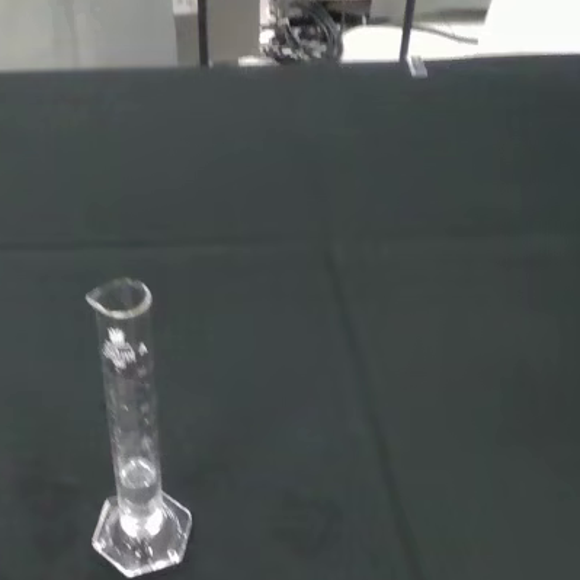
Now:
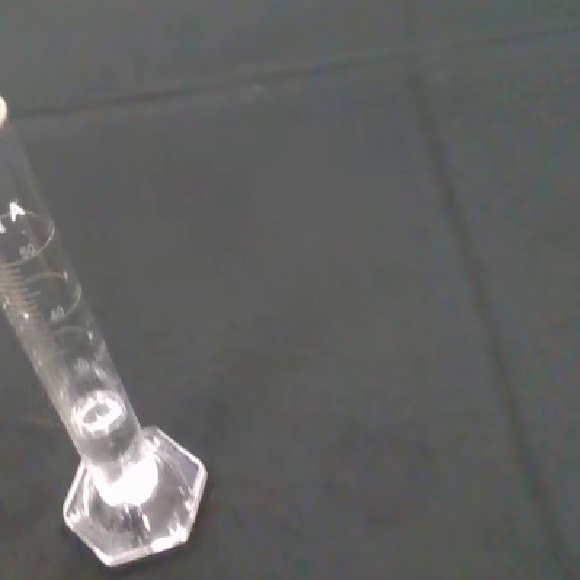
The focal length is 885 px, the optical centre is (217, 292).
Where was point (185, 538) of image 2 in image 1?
[179, 561]
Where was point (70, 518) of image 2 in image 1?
[98, 544]
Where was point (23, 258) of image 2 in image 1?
[139, 375]
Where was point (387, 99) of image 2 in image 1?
[307, 267]
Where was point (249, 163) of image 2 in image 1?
[210, 302]
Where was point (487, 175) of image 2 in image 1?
[374, 331]
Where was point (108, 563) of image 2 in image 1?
[127, 574]
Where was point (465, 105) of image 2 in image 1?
[360, 279]
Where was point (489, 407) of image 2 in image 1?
[373, 488]
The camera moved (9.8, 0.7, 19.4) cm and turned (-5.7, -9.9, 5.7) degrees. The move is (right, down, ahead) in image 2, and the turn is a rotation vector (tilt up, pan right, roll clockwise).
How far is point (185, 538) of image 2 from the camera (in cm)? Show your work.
Same point in image 1: (179, 561)
Lens distortion: small
Corrected for the turn = (179, 561) rotated by (5.7, 9.9, -5.7) degrees = (354, 464)
Shift in x = 354 - 185 = 169 px
Pixels from centre = 354 - 217 = 137 px
Depth = (focal length * move right - pixels from centre * move ahead) / shift = (885 * 9.8 - 137 * 19.4) / 169 = (8673 - 2657.8) / 169 = 6015.2 / 169 = 35.6 cm
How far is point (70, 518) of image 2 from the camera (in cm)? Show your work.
Same point in image 1: (98, 544)
Lens distortion: small
Corrected for the turn = (98, 544) rotated by (5.7, 9.9, -5.7) degrees = (273, 453)
Shift in x = 273 - 70 = 203 px
Pixels from centre = 273 - 217 = 56 px
Depth = (focal length * move right - pixels from centre * move ahead) / shift = (885 * 9.8 - 56 * 19.4) / 203 = (8673 - 1086.4) / 203 = 7586.6 / 203 = 37.4 cm
